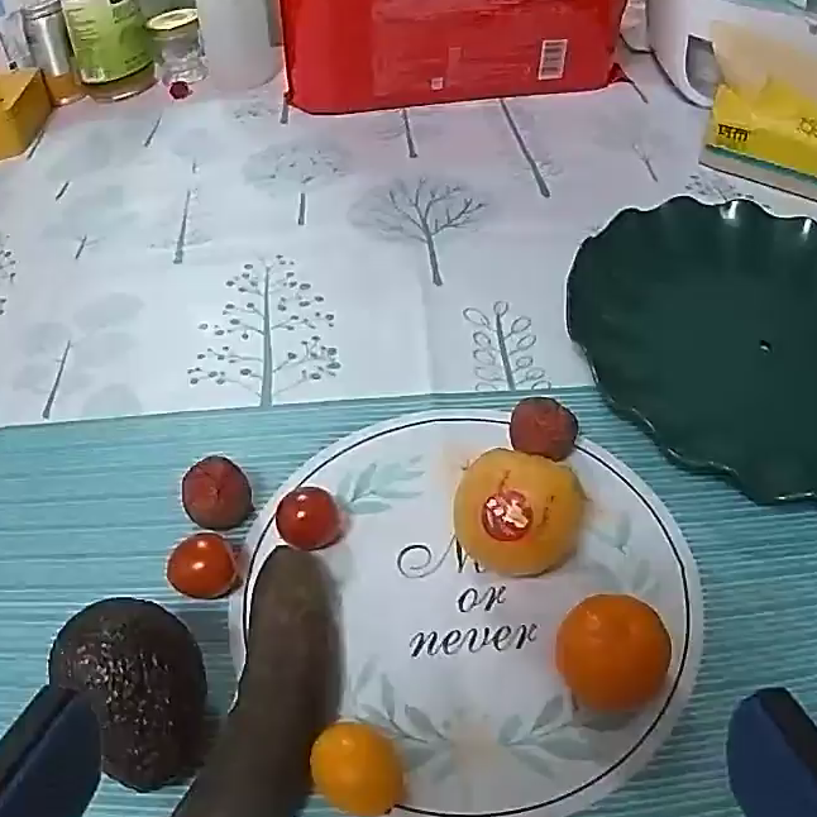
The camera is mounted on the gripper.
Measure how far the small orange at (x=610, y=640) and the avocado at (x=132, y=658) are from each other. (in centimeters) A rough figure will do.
17 cm
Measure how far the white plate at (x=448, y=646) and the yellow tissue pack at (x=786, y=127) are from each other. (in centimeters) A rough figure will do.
45 cm
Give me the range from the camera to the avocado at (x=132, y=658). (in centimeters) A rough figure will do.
25 cm
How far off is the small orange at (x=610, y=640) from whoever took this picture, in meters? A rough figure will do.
0.27 m
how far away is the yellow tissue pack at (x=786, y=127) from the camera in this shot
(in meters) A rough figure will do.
0.47 m
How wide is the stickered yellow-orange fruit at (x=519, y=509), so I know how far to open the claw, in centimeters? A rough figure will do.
5 cm
